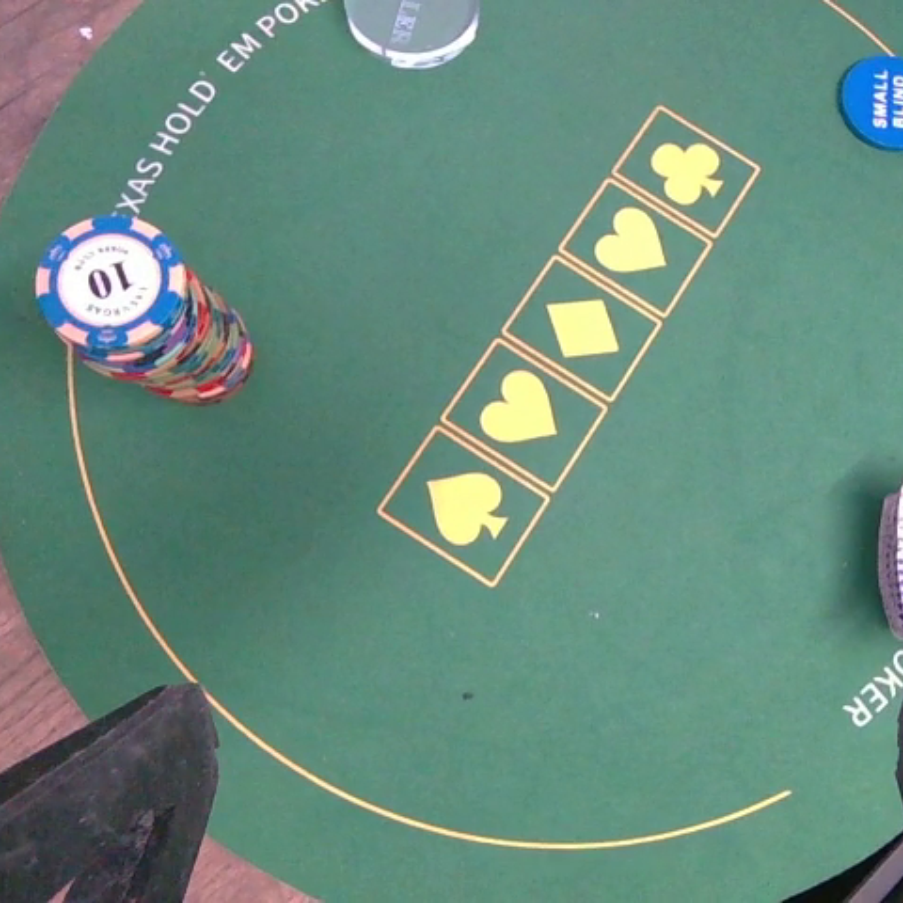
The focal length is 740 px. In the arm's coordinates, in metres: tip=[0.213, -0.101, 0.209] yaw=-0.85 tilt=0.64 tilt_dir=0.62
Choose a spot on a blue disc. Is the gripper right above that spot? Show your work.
Blue disc: at (888, 95)
Going straight down, the gripper lands at: (520, 646)
Gap right in the picture ~ 0.177 m
Gap up in the picture ~ 0.250 m
Picture right, in the arm's axes = (cos(yaw), sin(yaw)) = (cos(-0.85), sin(-0.85)) = (0.660, -0.751)
Picture up, in the arm's axes = (-sin(yaw), cos(yaw)) = (0.751, 0.660)
Move = gap right * picture right + gap up * picture up = 0.177 * (0.660, -0.751) + 0.250 * (0.751, 0.660) = (0.305, 0.032) m
New position = tip + move = (0.213, -0.101) + (0.305, 0.032) = (0.518, -0.069) m
Length of the move = sqrt(0.305**2 + 0.032**2) = 0.307 m
Lined up (within 0.02 m)? 0.307 >= 0.02, so no
